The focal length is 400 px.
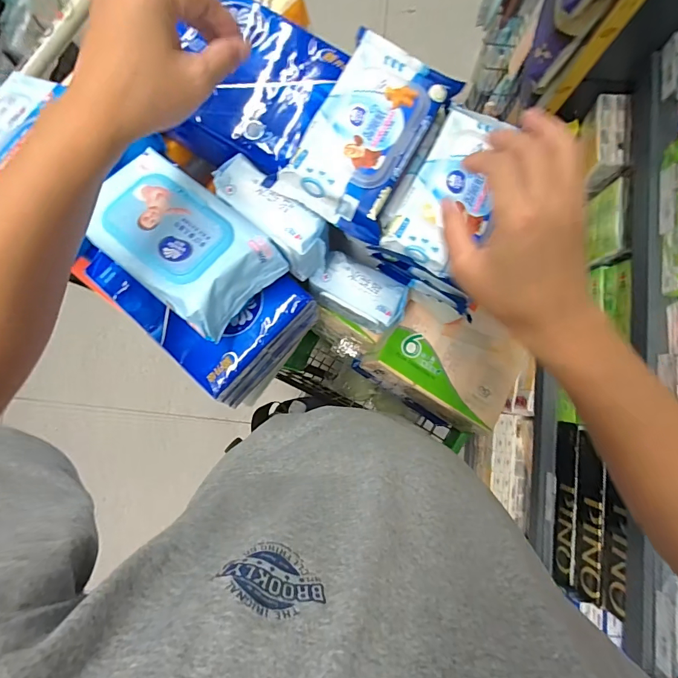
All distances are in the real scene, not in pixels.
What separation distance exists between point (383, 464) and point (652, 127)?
2.452 feet

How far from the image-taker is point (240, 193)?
386 mm

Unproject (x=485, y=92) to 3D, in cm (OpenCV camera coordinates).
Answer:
(39.7, -66.9, 108.7)

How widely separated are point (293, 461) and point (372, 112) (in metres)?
0.321

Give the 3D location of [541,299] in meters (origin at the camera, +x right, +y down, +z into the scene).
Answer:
(0.131, -0.026, 0.259)

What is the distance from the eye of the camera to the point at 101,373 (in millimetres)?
1385

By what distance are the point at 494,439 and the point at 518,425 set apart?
2.97 inches

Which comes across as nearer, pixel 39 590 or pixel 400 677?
pixel 39 590

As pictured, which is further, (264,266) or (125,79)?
(264,266)

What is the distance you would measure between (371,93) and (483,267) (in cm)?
21.8

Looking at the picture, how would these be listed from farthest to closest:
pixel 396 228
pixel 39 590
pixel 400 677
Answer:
pixel 396 228, pixel 400 677, pixel 39 590

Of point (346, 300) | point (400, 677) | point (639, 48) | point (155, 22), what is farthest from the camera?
point (639, 48)

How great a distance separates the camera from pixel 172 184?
0.382 metres

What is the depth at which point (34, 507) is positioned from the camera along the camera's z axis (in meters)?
0.189

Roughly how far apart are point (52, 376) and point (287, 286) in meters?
1.265

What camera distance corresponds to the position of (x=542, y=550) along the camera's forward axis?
877 mm

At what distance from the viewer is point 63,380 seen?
1339 millimetres

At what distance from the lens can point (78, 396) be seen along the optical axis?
4.445ft

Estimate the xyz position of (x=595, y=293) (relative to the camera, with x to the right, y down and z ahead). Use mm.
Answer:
(526, -94, 822)

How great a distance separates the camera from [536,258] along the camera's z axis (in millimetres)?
249

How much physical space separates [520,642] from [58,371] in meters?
1.517

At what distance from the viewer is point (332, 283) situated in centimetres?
45.7

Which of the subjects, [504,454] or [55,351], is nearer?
[504,454]
